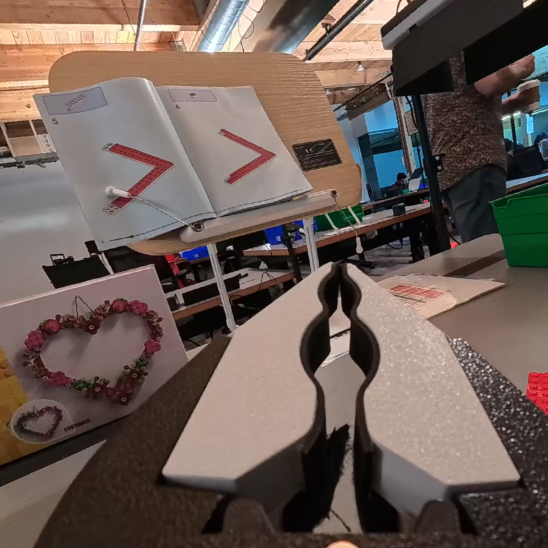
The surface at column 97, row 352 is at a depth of 16 in.
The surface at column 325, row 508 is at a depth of 8 in.
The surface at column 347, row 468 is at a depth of 9 in.
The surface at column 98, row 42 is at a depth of 207 in.
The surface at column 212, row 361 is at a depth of 4 in.
